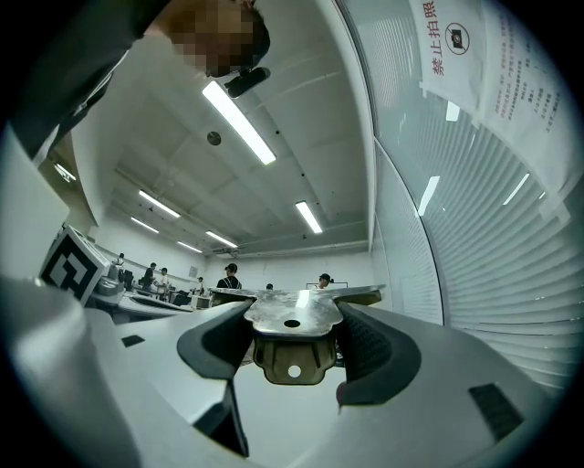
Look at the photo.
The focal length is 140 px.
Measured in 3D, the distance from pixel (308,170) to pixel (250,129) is 5.2 feet.
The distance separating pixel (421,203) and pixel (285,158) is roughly 8.8 feet.
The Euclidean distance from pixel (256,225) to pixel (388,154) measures 15.5 feet.
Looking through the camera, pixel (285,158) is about 8.6 feet away.
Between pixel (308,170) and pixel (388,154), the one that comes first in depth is pixel (388,154).
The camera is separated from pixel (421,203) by 1.7 feet.
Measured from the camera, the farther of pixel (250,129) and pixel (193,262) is pixel (193,262).
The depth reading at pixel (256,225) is 16.5 feet.
